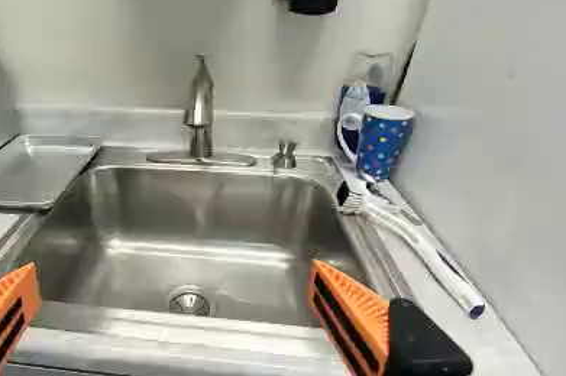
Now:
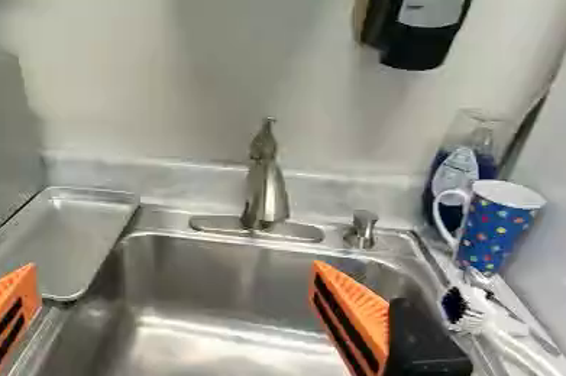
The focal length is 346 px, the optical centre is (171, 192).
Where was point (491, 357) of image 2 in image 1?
[368, 227]
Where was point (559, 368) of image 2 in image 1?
[416, 228]
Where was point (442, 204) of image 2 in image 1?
[344, 128]
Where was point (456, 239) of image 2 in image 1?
[356, 154]
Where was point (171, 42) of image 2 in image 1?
[123, 0]
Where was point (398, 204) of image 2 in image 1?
[317, 136]
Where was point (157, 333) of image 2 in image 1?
[122, 253]
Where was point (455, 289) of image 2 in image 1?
[344, 182]
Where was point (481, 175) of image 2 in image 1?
[372, 102]
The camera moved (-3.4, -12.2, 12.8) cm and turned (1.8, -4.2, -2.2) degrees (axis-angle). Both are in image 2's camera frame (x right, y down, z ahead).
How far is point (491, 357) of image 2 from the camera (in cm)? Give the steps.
In image 1: (368, 227)
Lens distortion: too large to triangulate
Depth by eye: about 43.2 cm
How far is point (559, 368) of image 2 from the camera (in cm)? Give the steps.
In image 1: (416, 228)
Lens distortion: too large to triangulate
Depth by eye: about 41.0 cm
